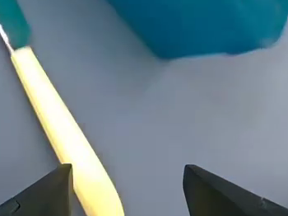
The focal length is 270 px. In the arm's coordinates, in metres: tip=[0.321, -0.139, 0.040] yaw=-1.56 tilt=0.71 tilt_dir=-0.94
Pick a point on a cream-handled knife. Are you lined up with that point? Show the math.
Cream-handled knife: pixel (66, 143)
Where the gripper would land, going straight down: (98, 169)
Error right in the picture ≈ -0.015 m
Error up in the picture ≈ 0.012 m
Picture right, in the arm's axes = (cos(yaw), sin(yaw)) = (cos(-1.56), sin(-1.56)) = (0.011, -1.000)
Picture up, in the arm's axes = (-sin(yaw), cos(yaw)) = (1.000, 0.011)
Move = error right · picture right + error up · picture up = -0.015 · (0.011, -1.000) + 0.012 · (1.000, 0.011) = (0.012, 0.015) m
Target = tip + move = (0.321, -0.139) + (0.012, 0.015) = (0.333, -0.124) m
Distance to move = √(0.012² + 0.015²) = 0.019 m
Lined up (within 0.02 m)? 0.019 < 0.02, so yes
